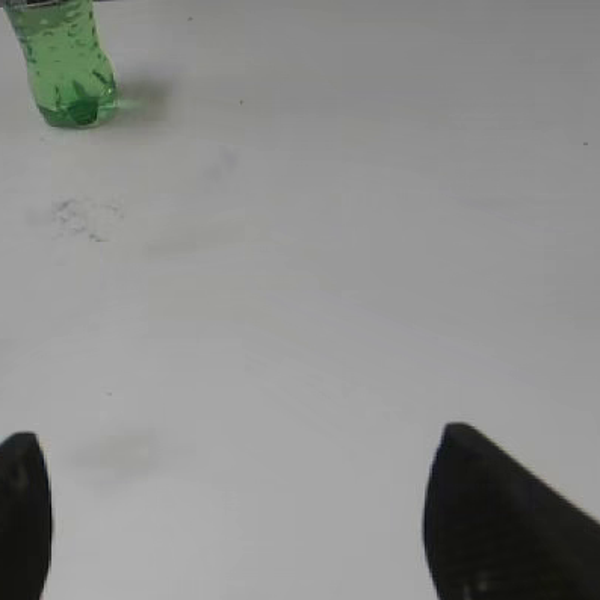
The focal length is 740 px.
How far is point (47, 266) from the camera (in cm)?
45.9
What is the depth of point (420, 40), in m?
0.578
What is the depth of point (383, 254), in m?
0.448
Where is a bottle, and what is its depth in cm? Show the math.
Pixel: (68, 67)
Edge pixels: (28, 69), (100, 47)
Size in the image = sqrt((100 - 28)**2 + (69 - 47)**2) = 75 px
Actual size ~ 5.1 cm
Distance = focal length * actual size / size in the image = 740 * 5.1 / 75 = 50.3 cm
